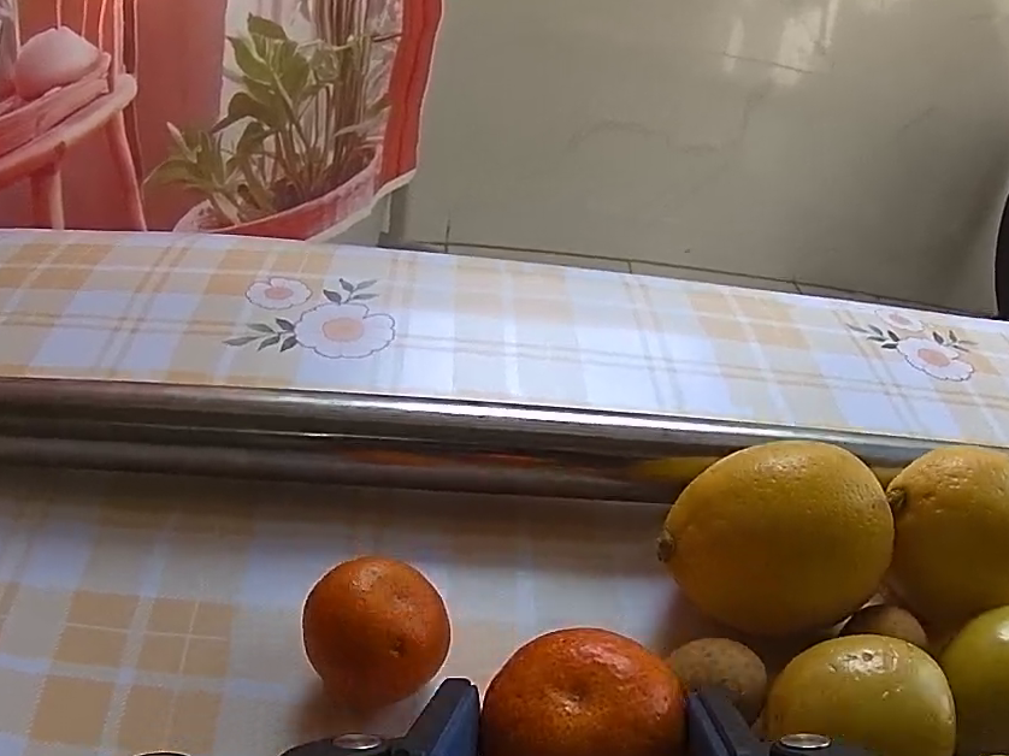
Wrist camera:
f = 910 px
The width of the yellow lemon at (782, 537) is 59 millimeters.
